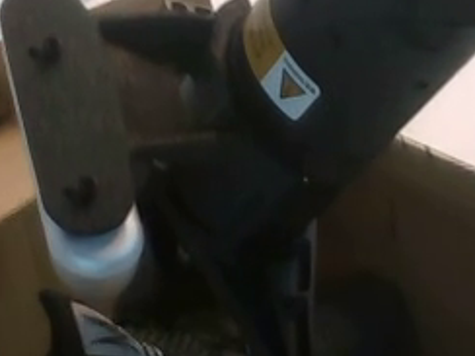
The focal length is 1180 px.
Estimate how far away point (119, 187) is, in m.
0.32
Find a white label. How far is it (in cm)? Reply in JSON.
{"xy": [291, 90], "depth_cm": 33.9}
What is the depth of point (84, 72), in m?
0.33
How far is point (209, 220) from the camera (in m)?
0.38
